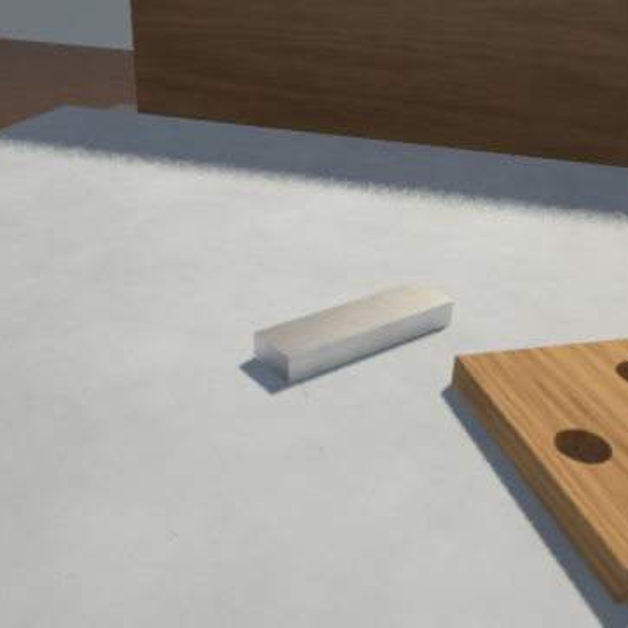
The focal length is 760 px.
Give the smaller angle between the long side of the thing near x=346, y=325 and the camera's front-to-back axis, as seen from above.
52 deg

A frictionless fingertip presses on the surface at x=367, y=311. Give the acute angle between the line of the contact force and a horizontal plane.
90 deg

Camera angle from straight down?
62 deg

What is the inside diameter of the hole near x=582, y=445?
0.7 in

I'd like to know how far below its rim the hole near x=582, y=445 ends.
0.3 in

